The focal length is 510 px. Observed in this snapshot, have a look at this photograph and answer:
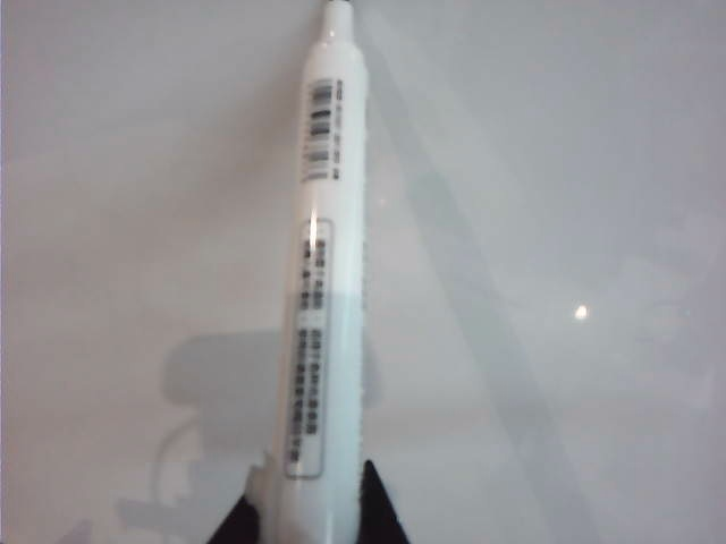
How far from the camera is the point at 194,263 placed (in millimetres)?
212

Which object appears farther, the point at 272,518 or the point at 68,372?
the point at 68,372

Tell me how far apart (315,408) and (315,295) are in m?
0.019

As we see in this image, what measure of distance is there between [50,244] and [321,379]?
191 mm

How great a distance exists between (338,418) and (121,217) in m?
0.164

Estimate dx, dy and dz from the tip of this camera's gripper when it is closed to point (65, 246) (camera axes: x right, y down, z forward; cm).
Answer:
(-12.2, -4.7, 12.8)

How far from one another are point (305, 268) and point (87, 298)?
180 millimetres

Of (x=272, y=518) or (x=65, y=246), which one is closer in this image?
(x=272, y=518)

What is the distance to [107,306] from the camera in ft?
0.758

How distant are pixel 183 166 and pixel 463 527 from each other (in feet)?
0.573

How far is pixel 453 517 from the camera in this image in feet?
0.649

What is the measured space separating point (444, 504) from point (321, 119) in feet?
0.517

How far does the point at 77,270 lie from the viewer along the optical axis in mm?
227

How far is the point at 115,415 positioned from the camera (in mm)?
247

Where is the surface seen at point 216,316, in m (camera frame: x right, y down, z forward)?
(-0.065, 0.020, 0.220)

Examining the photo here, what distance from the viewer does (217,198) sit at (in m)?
0.200

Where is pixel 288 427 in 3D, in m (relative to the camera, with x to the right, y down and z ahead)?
(-0.013, 0.026, 0.086)

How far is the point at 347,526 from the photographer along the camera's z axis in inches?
3.09

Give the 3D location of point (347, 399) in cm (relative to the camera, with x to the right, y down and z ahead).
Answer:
(-0.4, 2.2, 8.9)

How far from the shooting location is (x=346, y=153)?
0.103 m

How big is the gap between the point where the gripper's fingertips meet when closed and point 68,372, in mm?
202

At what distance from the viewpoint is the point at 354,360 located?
9.2 cm
